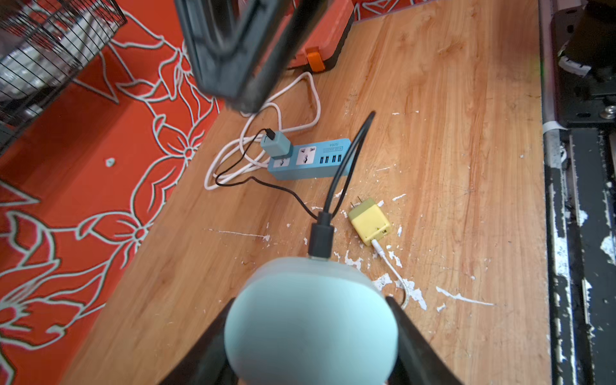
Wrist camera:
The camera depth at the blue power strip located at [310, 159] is 0.366 m.
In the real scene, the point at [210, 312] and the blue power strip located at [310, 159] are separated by 0.286 m, point to point.
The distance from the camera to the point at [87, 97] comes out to 0.452 m.
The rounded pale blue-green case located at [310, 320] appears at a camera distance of 0.068 m.
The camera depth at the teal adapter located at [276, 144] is 0.358 m.
